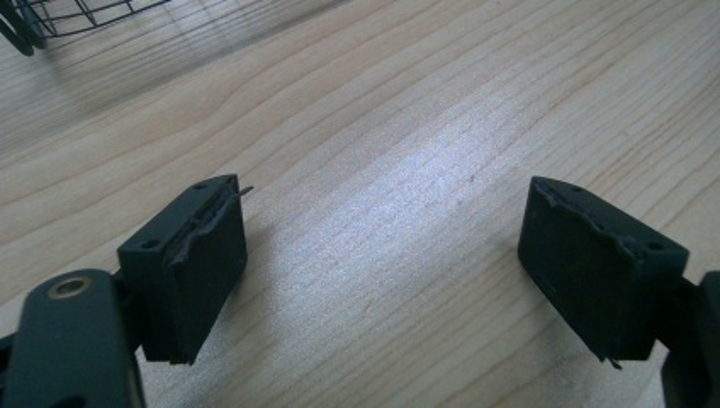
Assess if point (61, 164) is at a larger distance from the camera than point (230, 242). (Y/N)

Y.

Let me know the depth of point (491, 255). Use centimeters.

10.5 cm.

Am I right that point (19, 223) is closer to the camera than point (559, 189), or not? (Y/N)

N.

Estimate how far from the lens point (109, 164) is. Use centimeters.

11.5 cm.

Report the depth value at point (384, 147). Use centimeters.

12.0 cm.

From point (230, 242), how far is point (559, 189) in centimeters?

7.3 cm.

